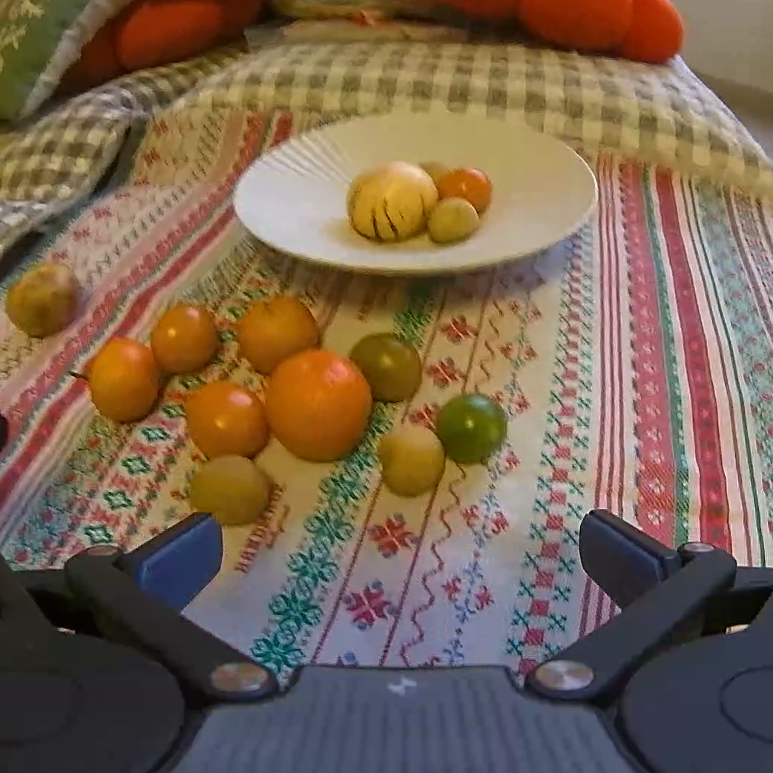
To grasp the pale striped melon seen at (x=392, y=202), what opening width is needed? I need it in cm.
About 5.4 cm
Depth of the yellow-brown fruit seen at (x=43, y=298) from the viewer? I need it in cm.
About 27.6 cm
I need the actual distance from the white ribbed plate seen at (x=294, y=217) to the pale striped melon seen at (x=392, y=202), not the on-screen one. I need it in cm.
About 5.9 cm
